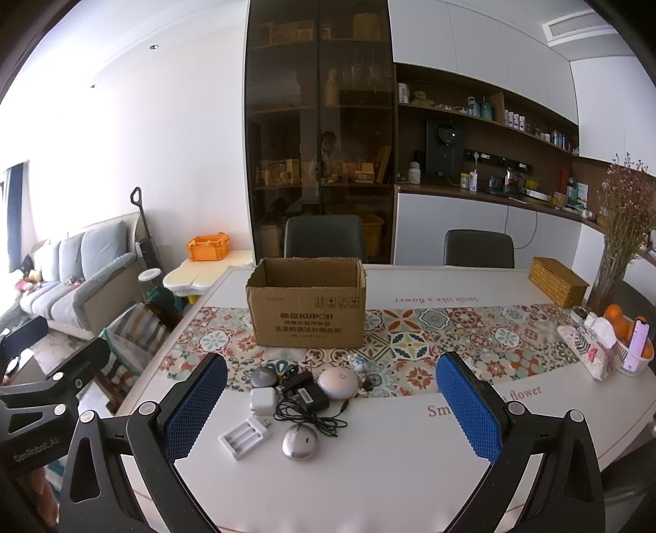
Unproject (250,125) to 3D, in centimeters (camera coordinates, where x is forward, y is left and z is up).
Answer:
(117.7, 46.1, 88.9)

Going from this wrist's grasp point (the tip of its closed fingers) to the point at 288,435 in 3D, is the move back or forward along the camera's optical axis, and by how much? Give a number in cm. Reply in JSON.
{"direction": "forward", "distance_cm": 19.1}

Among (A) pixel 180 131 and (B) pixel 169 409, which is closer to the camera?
(B) pixel 169 409

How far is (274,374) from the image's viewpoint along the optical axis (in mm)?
434

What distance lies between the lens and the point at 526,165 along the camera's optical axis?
4.501ft

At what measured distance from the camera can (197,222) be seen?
176.8 centimetres

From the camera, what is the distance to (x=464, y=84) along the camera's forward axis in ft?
3.67

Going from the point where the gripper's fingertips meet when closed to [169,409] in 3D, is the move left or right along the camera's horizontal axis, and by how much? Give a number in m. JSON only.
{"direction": "left", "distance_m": 0.056}

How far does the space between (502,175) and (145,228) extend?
110.40 inches

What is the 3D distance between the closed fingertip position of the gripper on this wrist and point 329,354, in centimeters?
40.3

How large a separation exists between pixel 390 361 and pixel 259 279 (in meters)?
0.34

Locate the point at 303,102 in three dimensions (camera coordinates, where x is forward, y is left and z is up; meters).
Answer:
(1.122, 0.157, 0.982)

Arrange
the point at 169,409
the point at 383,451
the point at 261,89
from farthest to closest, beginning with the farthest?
1. the point at 261,89
2. the point at 383,451
3. the point at 169,409

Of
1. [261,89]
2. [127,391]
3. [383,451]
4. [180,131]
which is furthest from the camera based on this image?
[180,131]

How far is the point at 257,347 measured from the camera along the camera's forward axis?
537 mm

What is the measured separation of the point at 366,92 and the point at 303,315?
131.3cm

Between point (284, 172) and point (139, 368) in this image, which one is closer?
point (139, 368)

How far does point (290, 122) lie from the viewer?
1203 millimetres

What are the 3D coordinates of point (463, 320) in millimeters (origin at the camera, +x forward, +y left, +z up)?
(608, -353, -101)

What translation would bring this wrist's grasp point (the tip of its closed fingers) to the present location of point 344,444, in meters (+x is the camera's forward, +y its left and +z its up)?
(0.201, -0.018, -0.212)

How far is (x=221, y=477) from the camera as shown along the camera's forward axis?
262mm

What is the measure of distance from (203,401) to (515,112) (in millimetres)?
2189

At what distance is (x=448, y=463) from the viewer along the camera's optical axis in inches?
10.93

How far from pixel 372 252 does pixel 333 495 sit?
1.42 meters

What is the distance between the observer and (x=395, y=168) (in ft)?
4.12

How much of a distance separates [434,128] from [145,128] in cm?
227.9

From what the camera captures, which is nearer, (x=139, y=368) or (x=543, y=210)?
(x=139, y=368)
